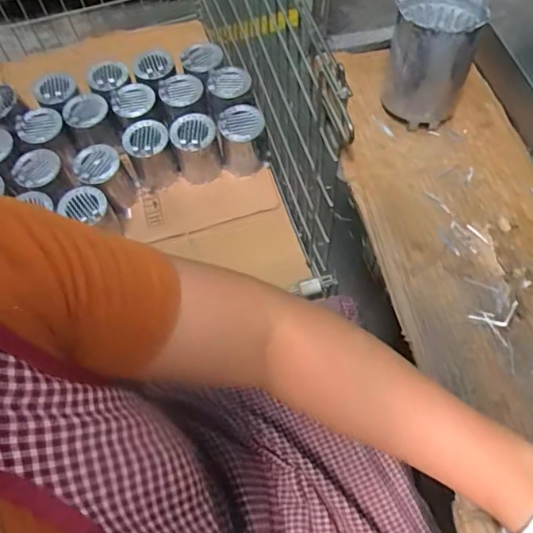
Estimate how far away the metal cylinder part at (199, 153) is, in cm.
104.1
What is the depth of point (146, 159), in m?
1.004
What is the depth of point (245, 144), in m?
0.992
